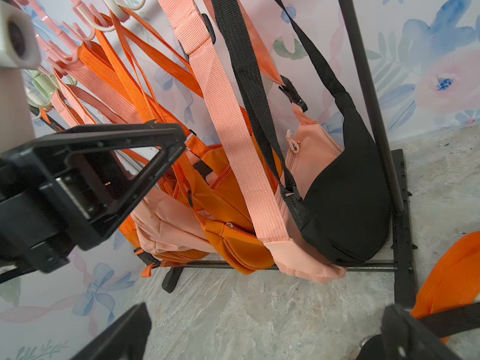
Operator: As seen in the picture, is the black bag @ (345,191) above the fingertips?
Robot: yes
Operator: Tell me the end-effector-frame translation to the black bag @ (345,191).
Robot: right: 12.4 centimeters, then down: 10.2 centimeters, then forward: 28.8 centimeters
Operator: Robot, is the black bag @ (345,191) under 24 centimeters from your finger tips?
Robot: no
